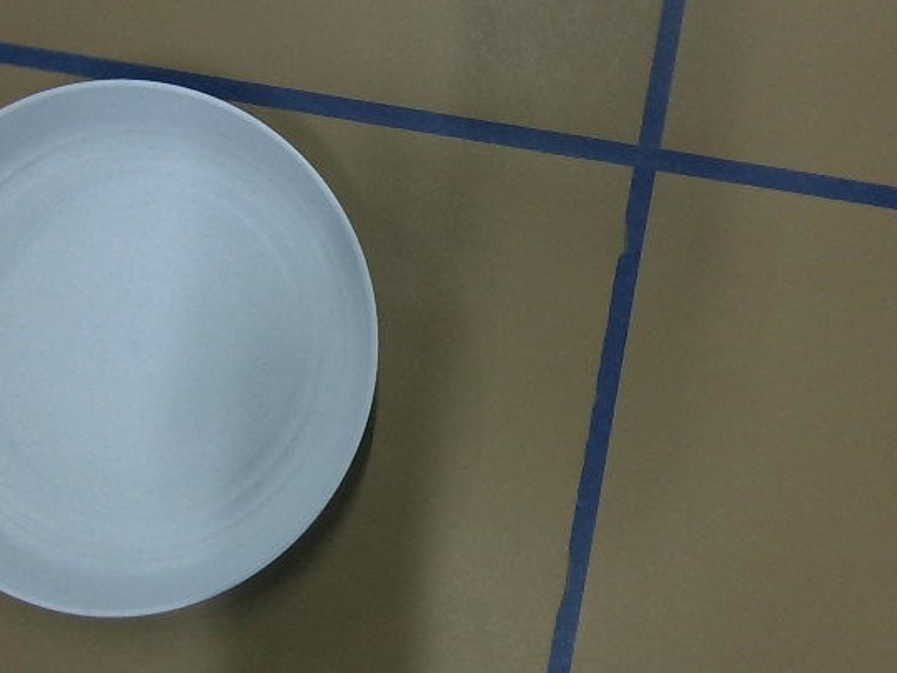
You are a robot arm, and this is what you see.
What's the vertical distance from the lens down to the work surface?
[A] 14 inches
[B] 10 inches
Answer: A
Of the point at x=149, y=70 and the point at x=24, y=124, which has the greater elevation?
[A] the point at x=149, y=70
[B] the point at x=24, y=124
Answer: B
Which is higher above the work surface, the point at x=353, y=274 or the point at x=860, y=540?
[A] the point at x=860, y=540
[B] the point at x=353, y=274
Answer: B
